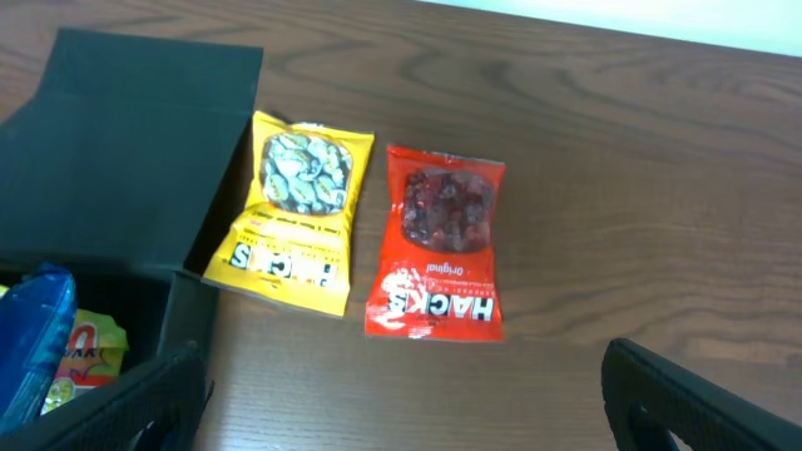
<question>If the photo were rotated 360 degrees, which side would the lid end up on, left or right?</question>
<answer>left</answer>
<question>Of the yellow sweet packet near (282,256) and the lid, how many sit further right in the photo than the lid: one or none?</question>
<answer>one</answer>
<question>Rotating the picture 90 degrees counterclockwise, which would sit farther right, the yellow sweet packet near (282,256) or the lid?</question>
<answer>the yellow sweet packet</answer>
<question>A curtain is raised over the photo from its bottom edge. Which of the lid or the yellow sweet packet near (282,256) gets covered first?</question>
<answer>the yellow sweet packet</answer>
